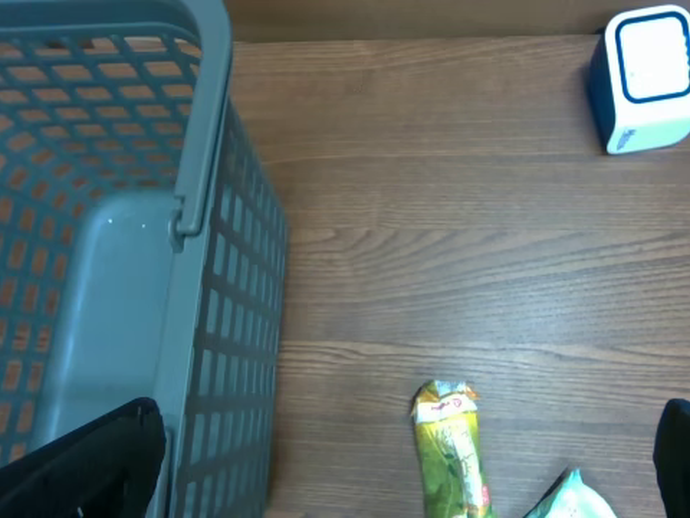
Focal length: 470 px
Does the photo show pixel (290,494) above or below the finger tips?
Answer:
below
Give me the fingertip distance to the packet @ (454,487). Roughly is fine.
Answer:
roughly 14 inches
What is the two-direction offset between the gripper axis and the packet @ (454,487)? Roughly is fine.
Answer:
2 inches right and 11 inches down
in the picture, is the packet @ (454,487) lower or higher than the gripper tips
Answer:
lower
